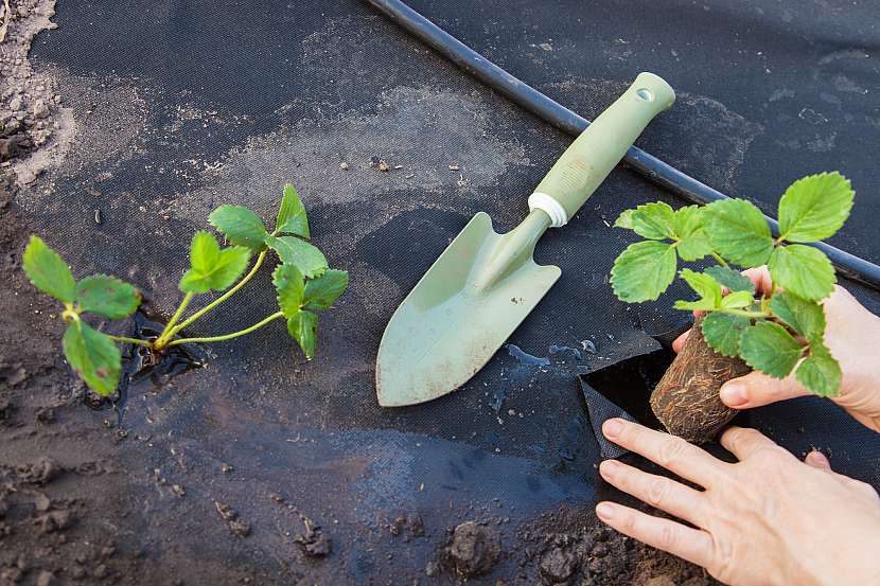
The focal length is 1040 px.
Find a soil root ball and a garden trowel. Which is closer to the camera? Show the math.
Soil root ball: pixel (696, 390), depth: about 63.3 cm
Garden trowel: pixel (500, 264), depth: about 72.5 cm
Depths: 63.3 < 72.5
Answer: soil root ball
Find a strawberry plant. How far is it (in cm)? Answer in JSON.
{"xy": [200, 278], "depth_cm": 61.3}
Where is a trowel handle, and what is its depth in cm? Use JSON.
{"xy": [600, 148], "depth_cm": 74.9}
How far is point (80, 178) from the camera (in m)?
0.731
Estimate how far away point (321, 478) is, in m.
0.648
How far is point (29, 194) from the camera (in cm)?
71.7
